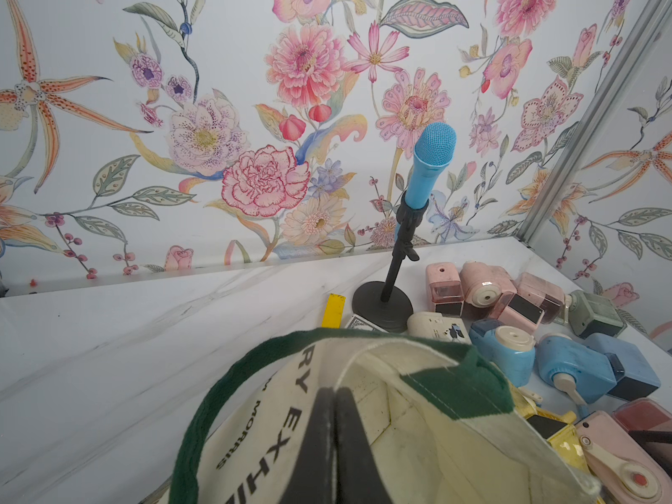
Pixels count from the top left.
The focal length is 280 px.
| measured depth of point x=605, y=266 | 26.7 inches |
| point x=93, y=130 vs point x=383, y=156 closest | point x=93, y=130 |
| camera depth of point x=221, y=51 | 15.0 inches |
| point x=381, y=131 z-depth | 20.6 inches |
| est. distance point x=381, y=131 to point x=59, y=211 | 21.2 inches |
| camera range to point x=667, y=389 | 18.6 inches |
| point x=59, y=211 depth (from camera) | 17.0 inches |
